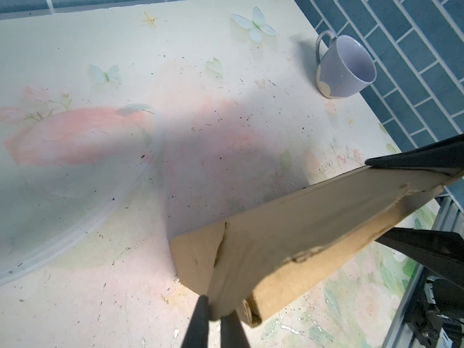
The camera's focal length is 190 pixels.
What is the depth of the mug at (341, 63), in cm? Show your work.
Physical size ≈ 12.4 cm
Opposite edges: (317, 64), (373, 63)
Apparent size = √((373 - 317)² + (64 - 63)²) = 56 px
Distance = focal length × physical size / apparent size = 190 × 12.4 / 56 = 42.1 cm
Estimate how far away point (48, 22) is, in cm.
29.3
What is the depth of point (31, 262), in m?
0.210
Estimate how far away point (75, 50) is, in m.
0.295
